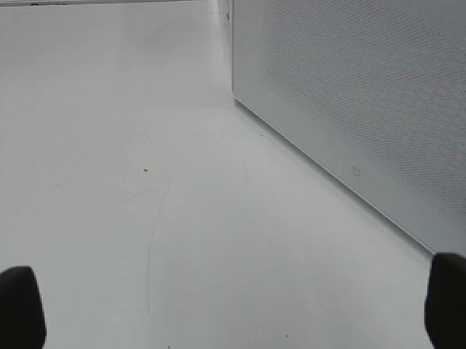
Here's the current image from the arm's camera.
Operator: How far should I advance the hand so its fingertips are level with the faint curved scratch seen at x=149, y=257?
[1] 0.18 metres
[2] 0.55 metres
[3] 0.26 metres
[4] 0.38 metres
Robot: [3] 0.26 metres
Operator: How far to the side of the end effector does the faint curved scratch seen at x=149, y=257 lie?
[1] 0.07 metres right
[2] 0.07 metres left
Robot: [2] 0.07 metres left
